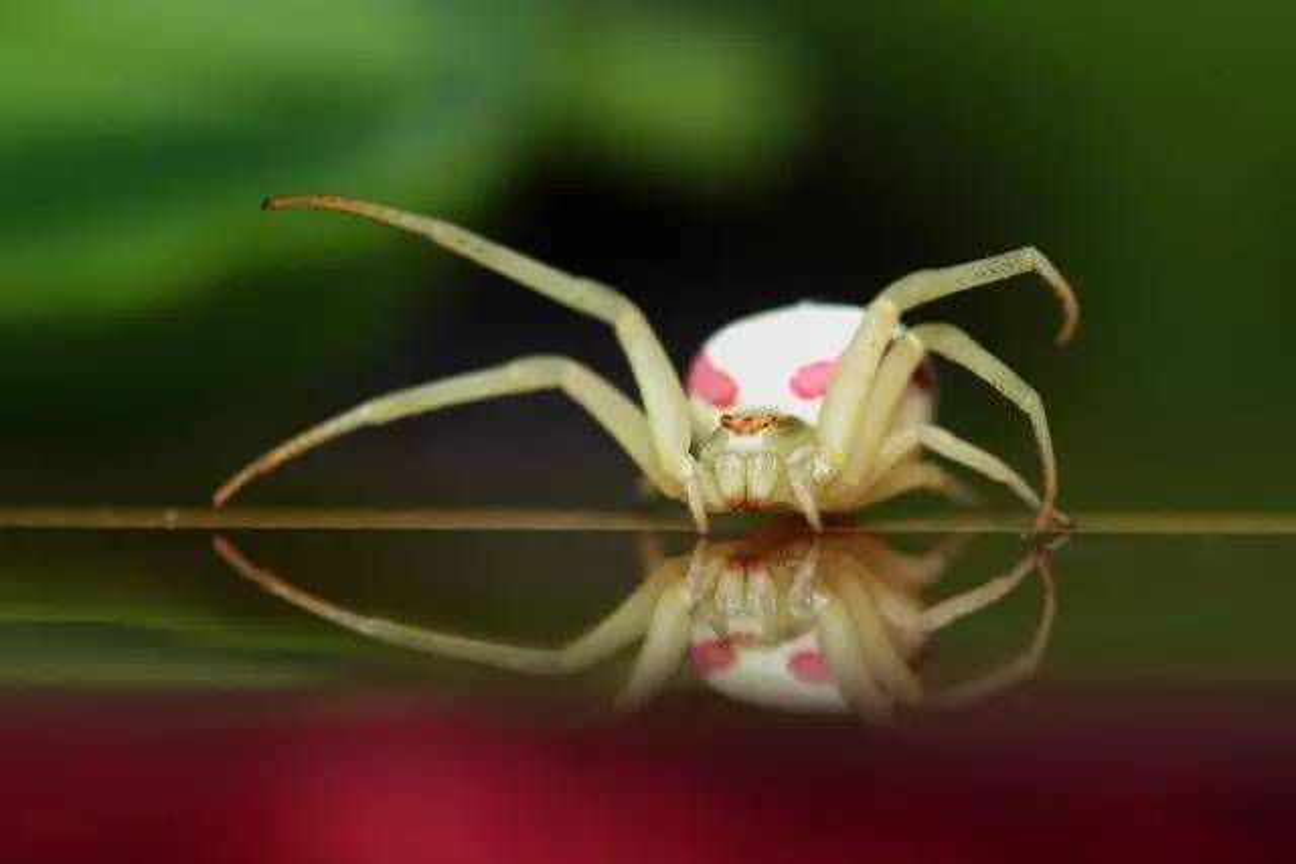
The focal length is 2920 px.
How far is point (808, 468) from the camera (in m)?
0.078
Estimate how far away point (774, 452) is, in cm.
7.7
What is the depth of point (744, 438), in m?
0.078
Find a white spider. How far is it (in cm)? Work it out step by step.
Pixel: (756, 421)
Endpoints: (233, 476), (1041, 409)
Span in the image = √((1041 - 233)² + (476 - 409)²) = 811 px
Physical span ≈ 2.2 cm
Distance = focal length · physical span / span in the image = 2920 · 2.2 / 811 = 7.9 cm
